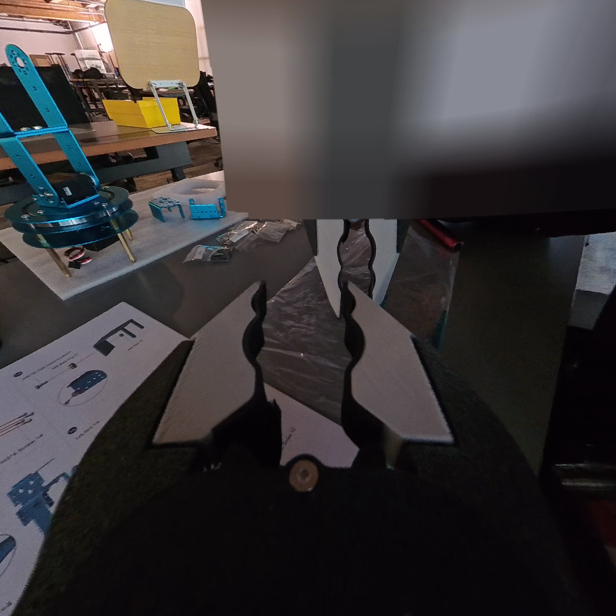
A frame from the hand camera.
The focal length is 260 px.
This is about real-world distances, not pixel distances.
Euclidean point (208, 453)–point (40, 313) ... 0.338 m
depth to point (589, 410) ... 0.194 m
z offset point (49, 484) from point (208, 453) ... 0.095 m
point (10, 600) camera depth ... 0.122 m
point (40, 313) depth from viewpoint ... 0.276 m
closer: point (580, 588) or point (153, 425) ... Point (153, 425)
